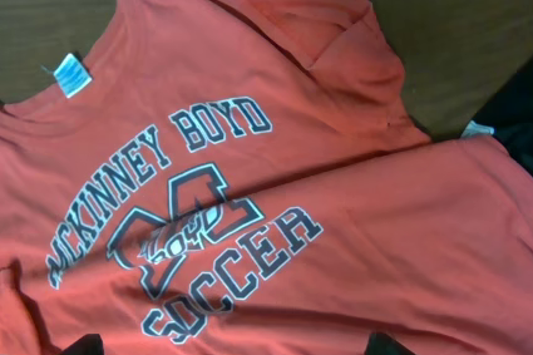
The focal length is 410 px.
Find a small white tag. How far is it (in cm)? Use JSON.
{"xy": [73, 75], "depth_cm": 43.2}
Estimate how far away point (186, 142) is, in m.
0.41
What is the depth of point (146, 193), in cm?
41.9
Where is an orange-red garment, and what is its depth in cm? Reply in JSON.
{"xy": [176, 216], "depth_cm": 41.4}
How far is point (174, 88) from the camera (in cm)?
41.7
